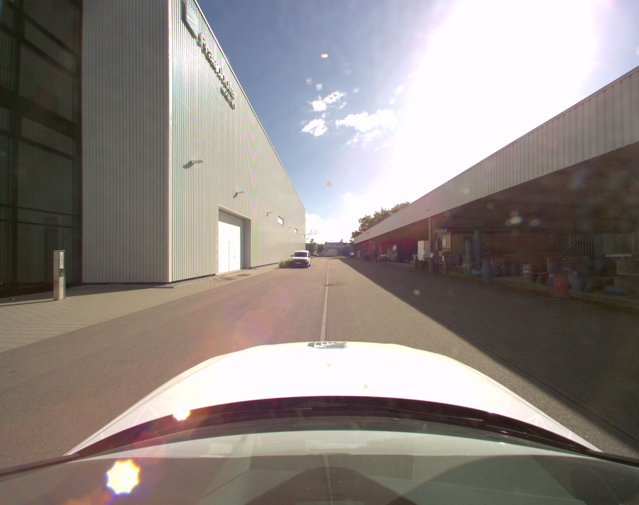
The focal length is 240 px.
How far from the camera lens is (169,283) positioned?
10.6 meters

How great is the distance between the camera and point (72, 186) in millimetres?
10353

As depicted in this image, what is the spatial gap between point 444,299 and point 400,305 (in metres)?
1.58

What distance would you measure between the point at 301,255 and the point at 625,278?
22.3 meters

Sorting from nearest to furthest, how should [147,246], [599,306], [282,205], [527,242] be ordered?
[599,306] < [147,246] < [527,242] < [282,205]

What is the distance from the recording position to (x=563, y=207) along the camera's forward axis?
1868 centimetres

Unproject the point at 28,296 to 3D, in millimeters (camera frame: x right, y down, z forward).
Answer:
(-9934, 1508, 8027)

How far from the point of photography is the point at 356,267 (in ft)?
78.6

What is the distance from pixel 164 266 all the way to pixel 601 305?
47.5 ft

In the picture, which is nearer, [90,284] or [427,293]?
[427,293]

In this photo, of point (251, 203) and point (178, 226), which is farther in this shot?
point (251, 203)

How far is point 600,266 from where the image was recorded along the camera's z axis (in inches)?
332

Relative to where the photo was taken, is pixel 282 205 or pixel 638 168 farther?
pixel 282 205

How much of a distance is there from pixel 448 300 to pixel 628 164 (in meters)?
11.5

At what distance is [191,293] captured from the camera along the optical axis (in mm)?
8617

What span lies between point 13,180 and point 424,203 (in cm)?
2273

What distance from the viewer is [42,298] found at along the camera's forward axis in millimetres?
7655

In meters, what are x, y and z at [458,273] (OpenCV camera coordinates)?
(7.46, 1.22, 13.27)

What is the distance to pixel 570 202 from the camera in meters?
17.2

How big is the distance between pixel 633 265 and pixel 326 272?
15299 millimetres

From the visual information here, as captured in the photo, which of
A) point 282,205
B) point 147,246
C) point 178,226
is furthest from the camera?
point 282,205

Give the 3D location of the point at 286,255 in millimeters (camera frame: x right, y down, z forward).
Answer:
(-6080, 663, 39116)

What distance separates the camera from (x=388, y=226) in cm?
2959
